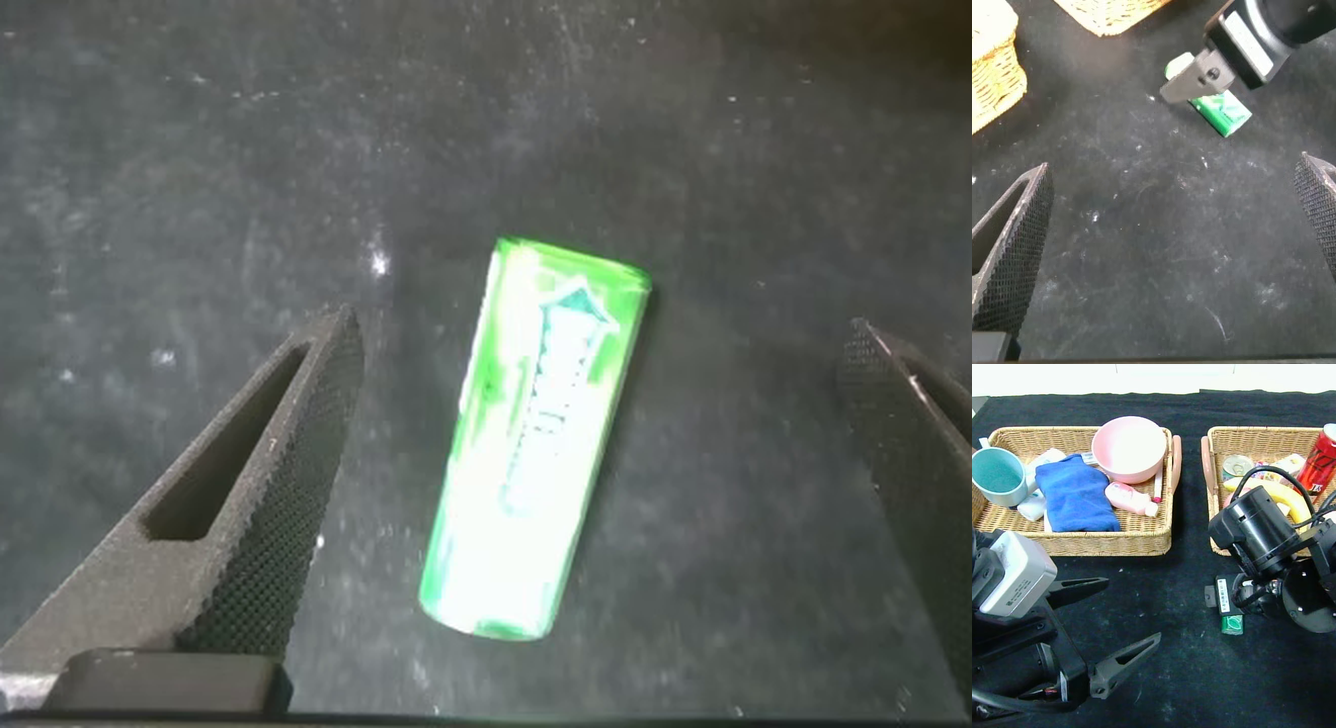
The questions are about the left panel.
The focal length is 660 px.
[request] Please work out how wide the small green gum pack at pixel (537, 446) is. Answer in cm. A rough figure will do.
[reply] Just about 3 centimeters.
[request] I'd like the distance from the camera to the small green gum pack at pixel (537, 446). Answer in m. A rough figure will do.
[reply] Somewhere near 0.13 meters.
